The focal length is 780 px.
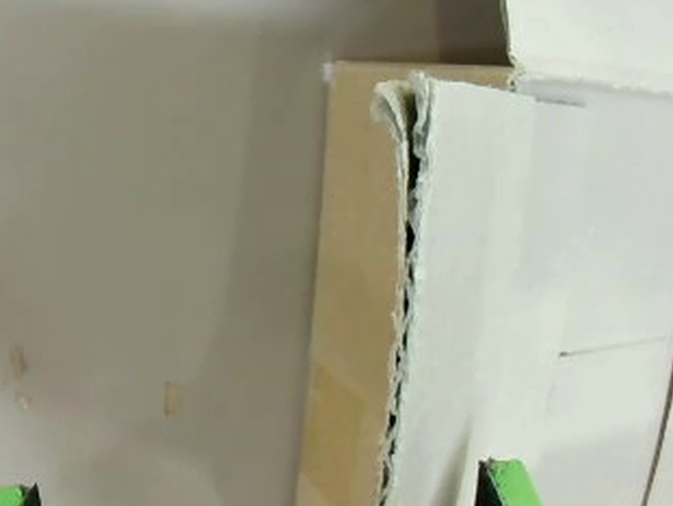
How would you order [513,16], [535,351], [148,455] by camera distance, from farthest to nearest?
[535,351] → [148,455] → [513,16]

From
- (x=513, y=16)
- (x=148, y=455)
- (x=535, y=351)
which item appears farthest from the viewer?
(x=535, y=351)

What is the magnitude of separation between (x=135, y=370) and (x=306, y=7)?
140 millimetres

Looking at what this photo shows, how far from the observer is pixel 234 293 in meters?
0.277

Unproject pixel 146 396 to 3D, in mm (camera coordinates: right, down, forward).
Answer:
(-67, 51, 270)

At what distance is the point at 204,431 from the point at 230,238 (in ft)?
0.242

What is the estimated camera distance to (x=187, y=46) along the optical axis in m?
0.248

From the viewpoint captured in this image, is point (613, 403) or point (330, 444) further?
point (613, 403)

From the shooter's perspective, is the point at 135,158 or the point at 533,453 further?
the point at 533,453

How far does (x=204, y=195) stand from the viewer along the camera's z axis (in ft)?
0.862

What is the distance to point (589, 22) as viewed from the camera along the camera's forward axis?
20.3 centimetres

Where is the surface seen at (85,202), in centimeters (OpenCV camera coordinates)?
(-8.0, -1.7, 24.4)

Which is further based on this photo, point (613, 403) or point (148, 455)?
point (613, 403)

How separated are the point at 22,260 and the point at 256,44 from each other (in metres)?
0.107

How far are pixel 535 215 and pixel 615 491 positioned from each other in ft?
0.595

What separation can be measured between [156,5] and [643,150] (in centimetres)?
23.7

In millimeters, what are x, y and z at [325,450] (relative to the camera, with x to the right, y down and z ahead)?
(-3, 72, 282)

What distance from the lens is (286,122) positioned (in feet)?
0.887

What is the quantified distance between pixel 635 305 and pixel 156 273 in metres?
0.241

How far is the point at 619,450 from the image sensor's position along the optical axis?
399mm

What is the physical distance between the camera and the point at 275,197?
0.902 ft

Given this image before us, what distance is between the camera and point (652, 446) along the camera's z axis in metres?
0.413

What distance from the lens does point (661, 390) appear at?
404mm
